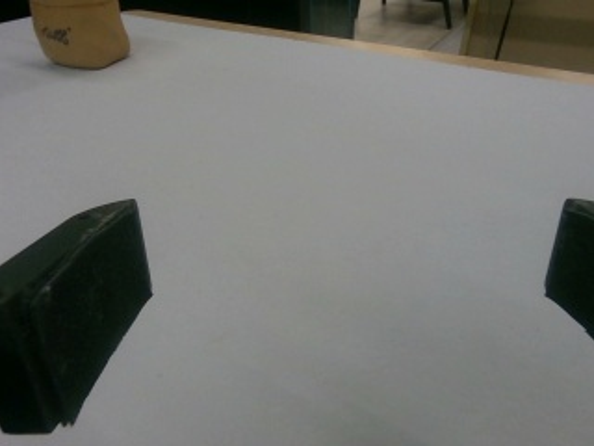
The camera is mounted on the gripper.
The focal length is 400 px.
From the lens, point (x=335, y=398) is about fourteen centimetres away.
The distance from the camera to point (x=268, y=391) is fourteen centimetres.
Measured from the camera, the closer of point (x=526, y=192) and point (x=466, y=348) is point (x=466, y=348).
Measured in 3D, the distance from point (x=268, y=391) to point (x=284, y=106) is twenty-four centimetres.
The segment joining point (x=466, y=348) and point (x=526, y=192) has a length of twelve centimetres.
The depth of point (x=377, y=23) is three hundred twenty-three centimetres.
